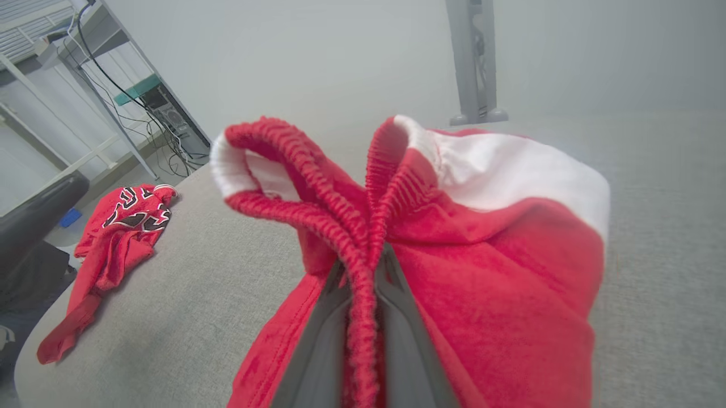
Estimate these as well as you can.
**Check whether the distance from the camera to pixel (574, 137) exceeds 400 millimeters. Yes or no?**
no

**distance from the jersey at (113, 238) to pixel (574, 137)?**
531 millimeters

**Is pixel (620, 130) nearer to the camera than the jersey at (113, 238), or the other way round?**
pixel (620, 130)

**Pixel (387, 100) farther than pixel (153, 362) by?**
413 millimeters

